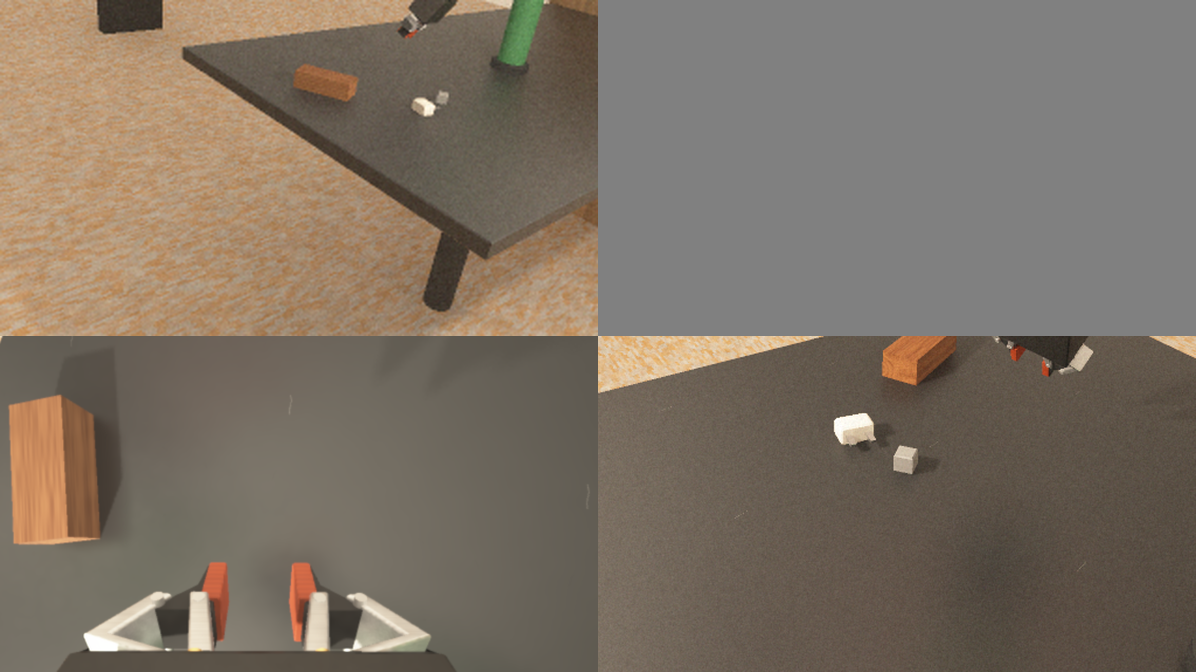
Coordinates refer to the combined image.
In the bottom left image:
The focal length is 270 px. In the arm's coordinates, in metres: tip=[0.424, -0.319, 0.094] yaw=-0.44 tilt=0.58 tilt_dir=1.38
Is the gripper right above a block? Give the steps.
Block: at (52, 472)
Where the gripper would land: (278, 567)
Offset right in the image ~ -0.177 m
Offset up in the image ~ 0.074 m
Image right, in the arm's axes = (cos(yaw), sin(yaw)) = (cos(-0.44), sin(-0.44)) = (0.905, -0.426)
Image up, in the arm's axes = (-sin(yaw), cos(yaw)) = (0.426, 0.905)
Move = offset right * image right + offset up * image up = -0.177 * (0.905, -0.426) + 0.074 * (0.426, 0.905) = (-0.129, 0.142) m
Target = tip + move = (0.424, -0.319) + (-0.129, 0.142) = (0.295, -0.177) m
Distance to move = sqrt((-0.129)**2 + 0.142**2) = 0.192 m
Lined up (within 0.02 m)? 0.192 >= 0.02, so no
